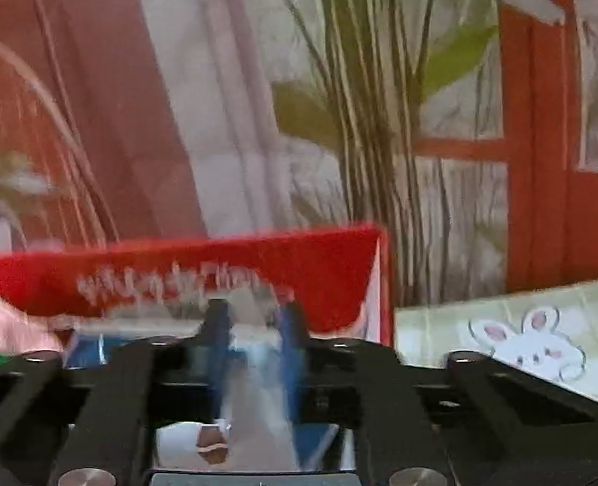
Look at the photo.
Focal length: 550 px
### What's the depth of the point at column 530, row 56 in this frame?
390 millimeters

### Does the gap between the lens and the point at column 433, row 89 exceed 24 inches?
No

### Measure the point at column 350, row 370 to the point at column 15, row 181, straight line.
589 millimeters

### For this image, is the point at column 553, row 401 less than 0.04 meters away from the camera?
No

